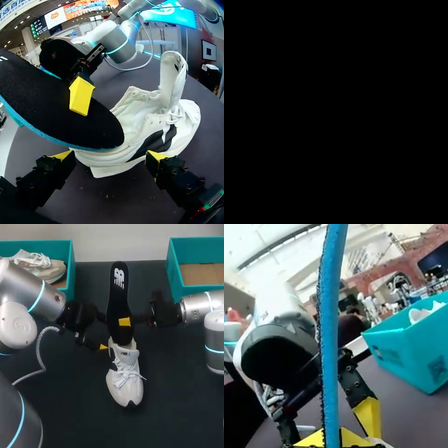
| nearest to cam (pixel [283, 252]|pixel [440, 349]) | Pixel [440, 349]. |
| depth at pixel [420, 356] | 28 centimeters. |
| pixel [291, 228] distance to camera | 614 centimeters. |
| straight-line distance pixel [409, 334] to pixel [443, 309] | 9 centimeters. |
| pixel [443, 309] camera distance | 28 centimeters. |
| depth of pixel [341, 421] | 39 centimeters. |
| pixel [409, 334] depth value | 28 centimeters. |
